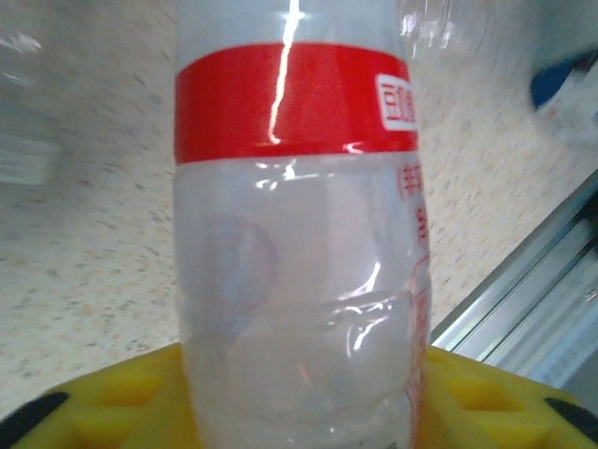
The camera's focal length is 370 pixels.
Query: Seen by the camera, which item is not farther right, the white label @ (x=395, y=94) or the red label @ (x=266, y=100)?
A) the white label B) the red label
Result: B) the red label
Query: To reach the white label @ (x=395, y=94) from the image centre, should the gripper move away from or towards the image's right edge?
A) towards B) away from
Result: A) towards
